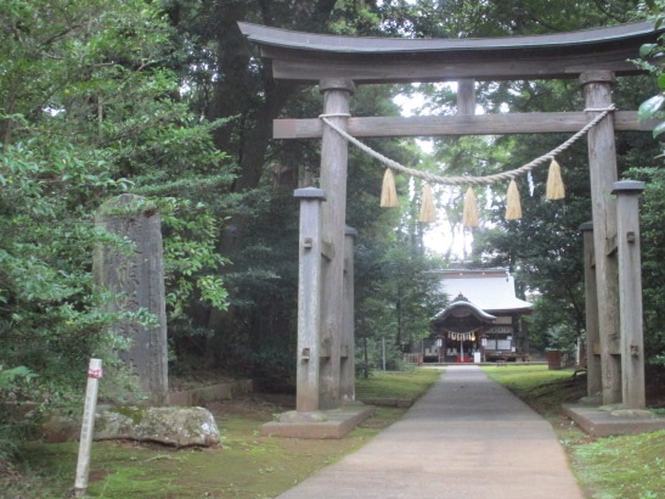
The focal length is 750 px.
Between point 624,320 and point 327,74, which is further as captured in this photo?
point 327,74

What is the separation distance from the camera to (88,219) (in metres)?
5.86

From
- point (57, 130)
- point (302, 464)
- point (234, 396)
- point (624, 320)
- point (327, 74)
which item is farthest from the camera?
point (234, 396)

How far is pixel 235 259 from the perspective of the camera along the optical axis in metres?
13.9

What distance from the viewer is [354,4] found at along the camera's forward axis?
1492 centimetres

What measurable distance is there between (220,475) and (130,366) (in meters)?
2.18

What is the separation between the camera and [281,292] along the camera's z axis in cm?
1487

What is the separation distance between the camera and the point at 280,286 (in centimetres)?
1475

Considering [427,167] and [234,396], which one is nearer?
[234,396]

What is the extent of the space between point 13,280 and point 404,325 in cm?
2910

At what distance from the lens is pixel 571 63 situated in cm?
1124

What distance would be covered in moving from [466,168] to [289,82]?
10.2 metres

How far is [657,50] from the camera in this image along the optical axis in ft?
11.1

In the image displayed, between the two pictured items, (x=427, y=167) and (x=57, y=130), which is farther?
(x=427, y=167)

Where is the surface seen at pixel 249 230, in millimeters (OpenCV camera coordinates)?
(-1627, -371, 14897)

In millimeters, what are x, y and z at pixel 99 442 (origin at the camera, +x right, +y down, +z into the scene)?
(-2218, 1832, 7214)

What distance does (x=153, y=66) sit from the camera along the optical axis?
12.3 m

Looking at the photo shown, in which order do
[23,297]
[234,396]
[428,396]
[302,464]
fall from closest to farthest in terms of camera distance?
[23,297], [302,464], [234,396], [428,396]

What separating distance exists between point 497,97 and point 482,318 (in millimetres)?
24527

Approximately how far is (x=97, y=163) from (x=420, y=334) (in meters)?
31.5

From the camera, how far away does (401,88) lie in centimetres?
2077

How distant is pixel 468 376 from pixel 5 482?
2495 cm

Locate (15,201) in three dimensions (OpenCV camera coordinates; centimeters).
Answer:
(-209, -32, 502)
